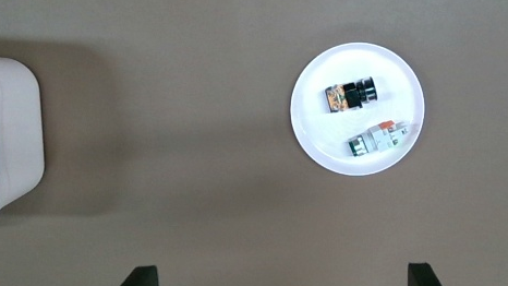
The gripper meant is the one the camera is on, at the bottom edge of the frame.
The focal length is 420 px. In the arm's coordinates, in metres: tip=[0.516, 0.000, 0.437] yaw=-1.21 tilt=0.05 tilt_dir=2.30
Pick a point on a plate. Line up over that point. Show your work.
Plate: at (324, 132)
Where the gripper would land: (313, 119)
Offset right in the image: about 0.014 m
Offset up in the image: about -0.019 m
Image right, in the arm's axes = (cos(yaw), sin(yaw)) = (cos(-1.21), sin(-1.21)) = (0.353, -0.936)
Image up, in the arm's axes = (-sin(yaw), cos(yaw)) = (0.936, 0.353)
Move = offset right * image right + offset up * image up = 0.014 * (0.353, -0.936) + (-0.019) * (0.936, 0.353) = (-0.013, -0.020) m
Goal = tip + move = (0.516, 0.000) + (-0.013, -0.020) = (0.503, -0.020) m
Distance to move = sqrt((-0.013)^2 + (-0.020)^2) = 0.024 m
Lined up before moving (within 0.02 m)? 0.024 >= 0.02, so no
